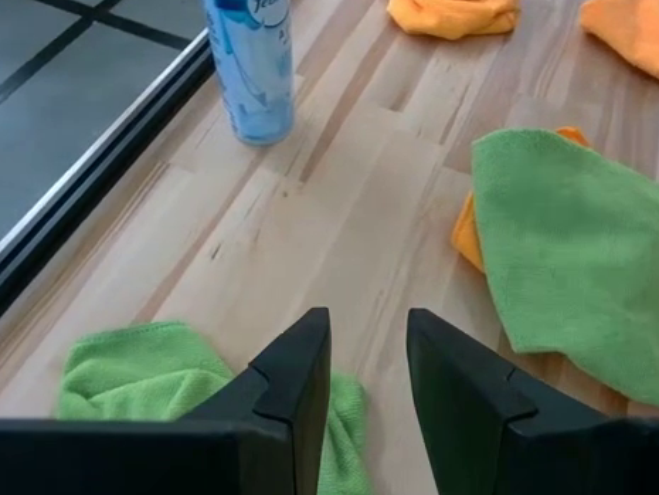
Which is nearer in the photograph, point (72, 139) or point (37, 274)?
point (37, 274)

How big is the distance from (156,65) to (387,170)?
163.1 cm

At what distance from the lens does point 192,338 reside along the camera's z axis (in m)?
0.302

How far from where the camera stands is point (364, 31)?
48.3cm

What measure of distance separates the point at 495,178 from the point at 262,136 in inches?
7.58

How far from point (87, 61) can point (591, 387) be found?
1.984m

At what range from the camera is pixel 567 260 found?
289 mm

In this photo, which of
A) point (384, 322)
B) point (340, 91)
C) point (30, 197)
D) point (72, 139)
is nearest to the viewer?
point (384, 322)

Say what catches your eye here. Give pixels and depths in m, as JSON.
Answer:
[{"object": "white-and-blue bottle", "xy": [251, 65], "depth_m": 0.329}, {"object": "crumpled green towel", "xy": [146, 385], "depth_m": 0.275}]

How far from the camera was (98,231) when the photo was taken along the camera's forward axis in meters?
0.354

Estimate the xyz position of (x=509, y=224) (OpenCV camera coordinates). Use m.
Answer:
(0.120, -0.015, 0.305)

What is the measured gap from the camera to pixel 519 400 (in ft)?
0.207

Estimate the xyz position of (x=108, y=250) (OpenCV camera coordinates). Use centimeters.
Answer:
(-16.6, 0.2, 34.6)

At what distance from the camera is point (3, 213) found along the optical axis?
1390 mm

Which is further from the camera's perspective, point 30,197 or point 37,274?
point 30,197

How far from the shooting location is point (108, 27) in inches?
73.00

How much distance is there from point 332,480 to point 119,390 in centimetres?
13.7

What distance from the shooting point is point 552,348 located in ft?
0.882
